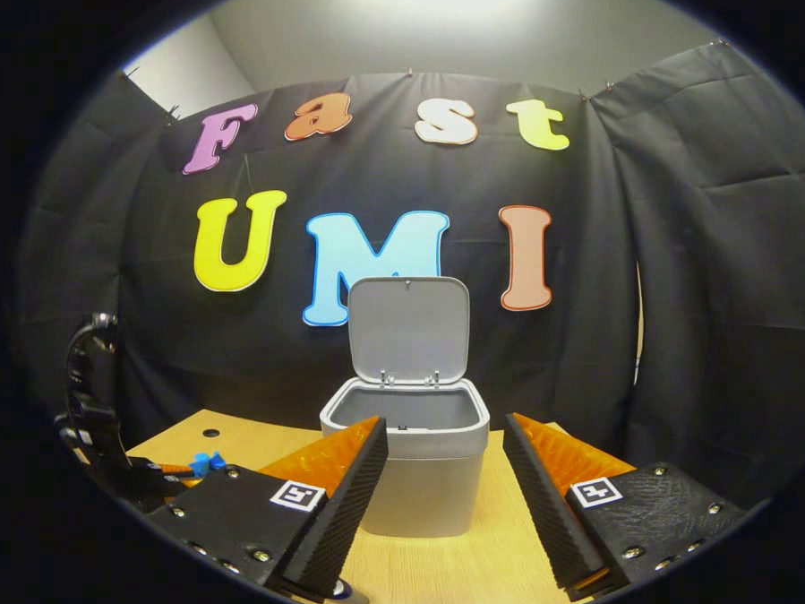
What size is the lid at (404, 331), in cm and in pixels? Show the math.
True size: about 18.8 cm
Opposite edges: (348, 331), (468, 331)
Apparent size = 468 - 348 = 120 px
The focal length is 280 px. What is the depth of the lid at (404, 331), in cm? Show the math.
Distance from the camera = focal length * true size / apparent size = 280 * 18.8 / 120 = 43.9 cm
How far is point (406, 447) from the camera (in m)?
0.250
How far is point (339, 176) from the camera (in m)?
0.644
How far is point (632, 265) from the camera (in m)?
0.669
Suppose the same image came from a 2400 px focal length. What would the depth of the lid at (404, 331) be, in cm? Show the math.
Distance from the camera = focal length * true size / apparent size = 2400 * 18.8 / 120 = 376.0 cm
